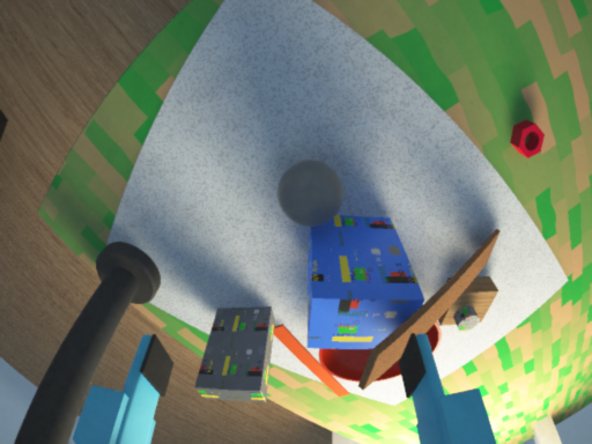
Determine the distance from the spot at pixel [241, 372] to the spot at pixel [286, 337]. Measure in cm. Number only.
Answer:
12
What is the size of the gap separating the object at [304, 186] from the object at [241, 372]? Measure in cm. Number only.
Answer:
15
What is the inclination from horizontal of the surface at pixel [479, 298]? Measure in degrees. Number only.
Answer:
0
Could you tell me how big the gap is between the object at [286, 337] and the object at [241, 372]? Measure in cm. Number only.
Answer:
1
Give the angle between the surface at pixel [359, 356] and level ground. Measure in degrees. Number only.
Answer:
42
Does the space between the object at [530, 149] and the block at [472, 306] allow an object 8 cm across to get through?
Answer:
Yes.
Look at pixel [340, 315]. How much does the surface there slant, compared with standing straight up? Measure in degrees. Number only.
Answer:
90
